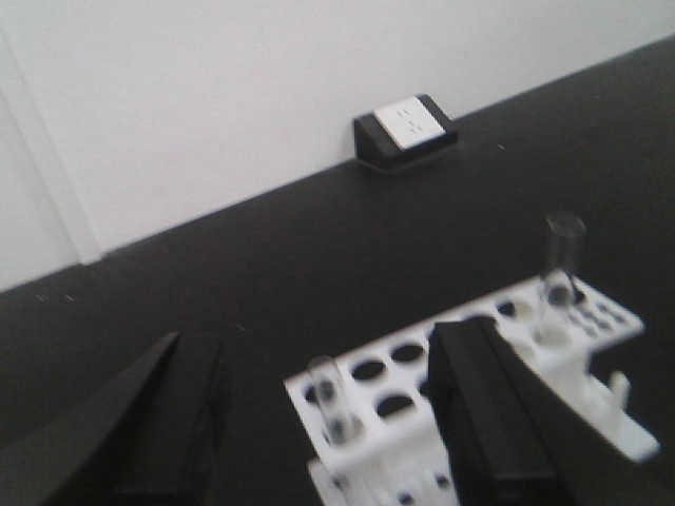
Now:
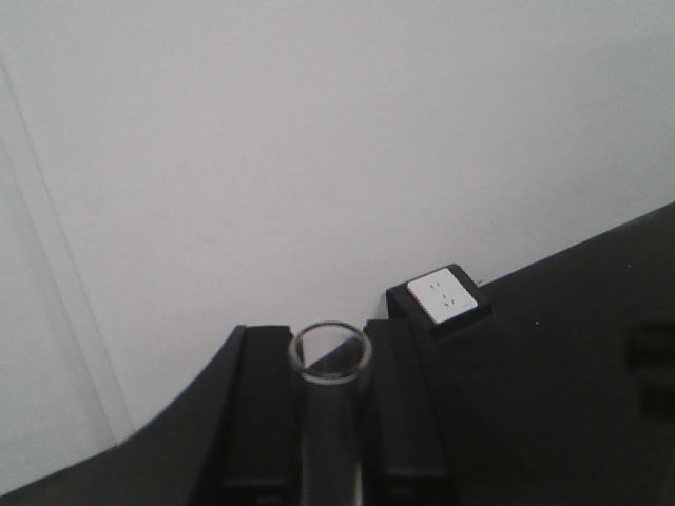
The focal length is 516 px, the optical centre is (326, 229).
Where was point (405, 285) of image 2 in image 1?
[372, 112]
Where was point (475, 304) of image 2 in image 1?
[441, 130]
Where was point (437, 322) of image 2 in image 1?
[402, 146]
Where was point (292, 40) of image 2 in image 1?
out of view
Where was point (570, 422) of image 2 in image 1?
[525, 220]
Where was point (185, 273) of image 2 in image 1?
[137, 81]
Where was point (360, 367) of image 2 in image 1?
on the gripper
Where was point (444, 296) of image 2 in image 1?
[411, 123]
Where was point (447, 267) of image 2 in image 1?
[416, 96]
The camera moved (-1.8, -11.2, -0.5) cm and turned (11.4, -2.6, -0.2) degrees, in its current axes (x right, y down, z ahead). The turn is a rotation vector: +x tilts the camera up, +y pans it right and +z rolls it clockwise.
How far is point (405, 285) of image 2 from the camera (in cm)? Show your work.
In image 1: (372, 112)
Lens distortion: small
Without the rotation = (372, 112) rotated by (-11.4, 2.6, 0.2) degrees = (395, 217)
Shift in y = 217 − 285 = -68 px
Pixels from centre = 217 − 229 = -12 px
Depth = (focal length × move down − pixels from centre × move ahead) ÷ shift = (516 × (-11.2) − (-12) × (-0.5)) ÷ (-68) = (-5779.2 − 6) ÷ (-68) = -5785.2 ÷ (-68) = 85.1 cm
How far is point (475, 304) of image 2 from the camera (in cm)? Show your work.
In image 1: (441, 130)
Lens distortion: small
Without the rotation = (441, 130) rotated by (-11.4, 2.6, 0.2) degrees = (464, 234)
Shift in y = 234 − 304 = -70 px
Pixels from centre = 234 − 229 = 5 px
Depth = (focal length × move down − pixels from centre × move ahead) ÷ shift = (516 × (-11.2) − 5 × (-0.5)) ÷ (-70) = (-5779.2 − (-2.5)) ÷ (-70) = -5776.7 ÷ (-70) = 82.5 cm
